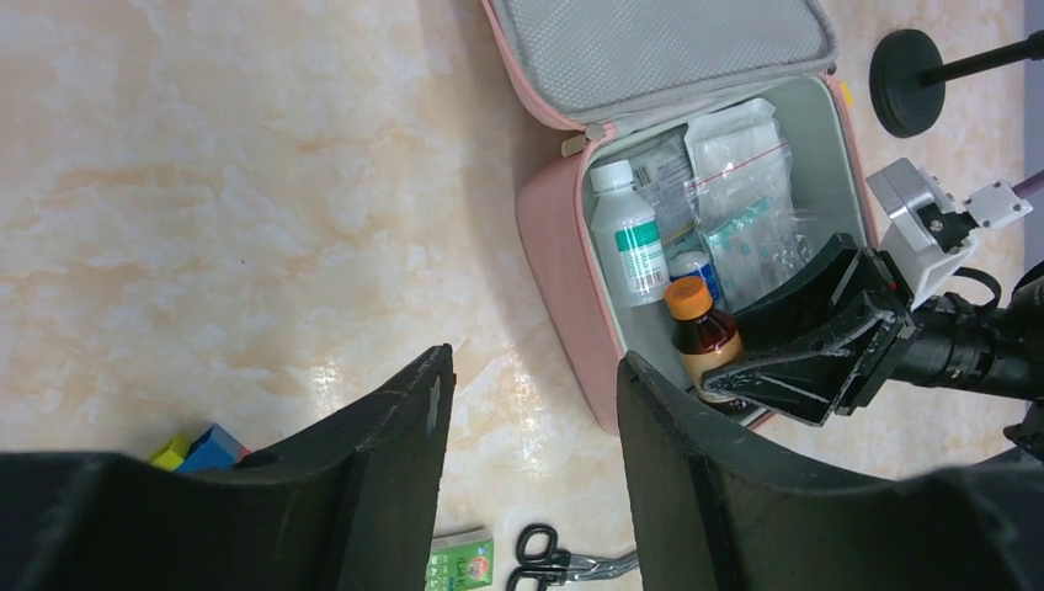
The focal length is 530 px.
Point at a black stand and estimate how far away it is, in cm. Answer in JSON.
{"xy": [911, 74], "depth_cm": 54.6}
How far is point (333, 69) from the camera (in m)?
0.323
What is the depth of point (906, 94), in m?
0.544
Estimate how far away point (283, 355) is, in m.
0.318
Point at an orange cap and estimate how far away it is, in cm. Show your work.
Location: (690, 302)
Endpoints: (668, 304), (709, 291)
Apparent size = √((709 - 668)² + (304 - 291)²) = 43 px
True size ≈ 2.8 cm
Distance from the camera = focal length · true size / apparent size = 530 · 2.8 / 43 = 34.5 cm
